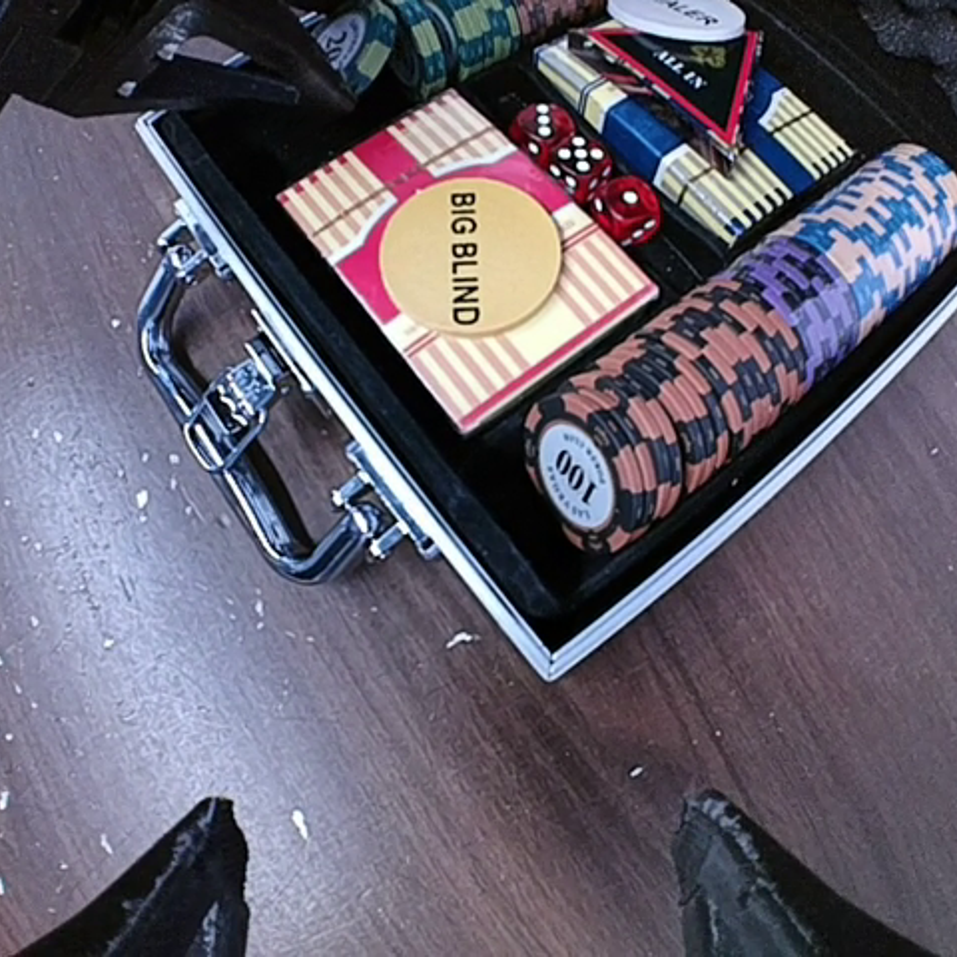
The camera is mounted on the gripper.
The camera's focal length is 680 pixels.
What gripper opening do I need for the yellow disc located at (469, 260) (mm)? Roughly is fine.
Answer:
46
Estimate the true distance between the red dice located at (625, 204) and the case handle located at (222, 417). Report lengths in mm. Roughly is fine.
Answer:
129
